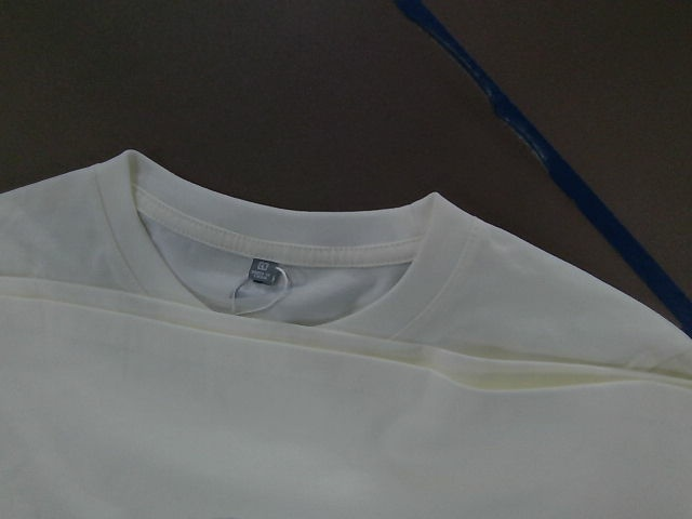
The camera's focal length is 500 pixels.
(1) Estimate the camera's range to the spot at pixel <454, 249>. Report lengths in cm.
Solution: 24.8
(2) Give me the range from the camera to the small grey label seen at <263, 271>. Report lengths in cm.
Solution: 26.7
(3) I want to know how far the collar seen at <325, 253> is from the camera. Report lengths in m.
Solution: 0.259
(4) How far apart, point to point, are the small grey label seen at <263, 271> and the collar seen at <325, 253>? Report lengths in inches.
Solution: 1.4
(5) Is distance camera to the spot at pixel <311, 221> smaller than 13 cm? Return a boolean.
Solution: false
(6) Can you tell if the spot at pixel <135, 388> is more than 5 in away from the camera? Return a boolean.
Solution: true
